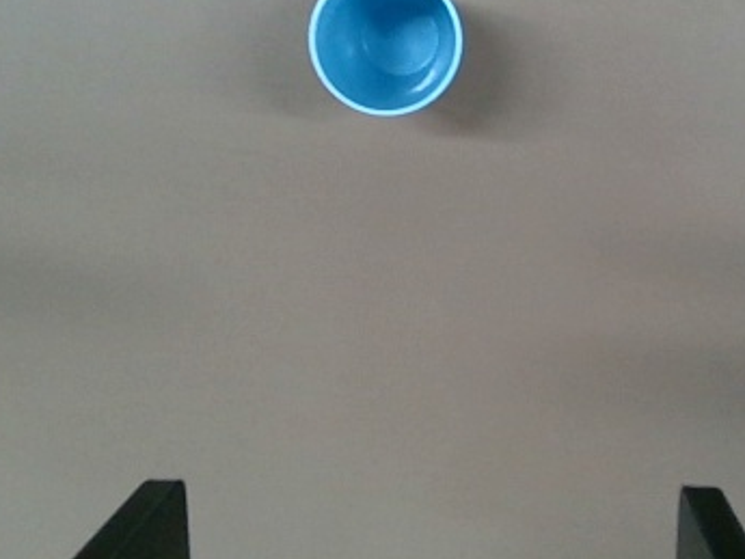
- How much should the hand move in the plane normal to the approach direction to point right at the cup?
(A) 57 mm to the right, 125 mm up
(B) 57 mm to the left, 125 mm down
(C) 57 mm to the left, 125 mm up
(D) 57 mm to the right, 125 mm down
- (C) 57 mm to the left, 125 mm up
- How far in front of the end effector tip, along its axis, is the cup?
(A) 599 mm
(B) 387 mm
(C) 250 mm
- (B) 387 mm
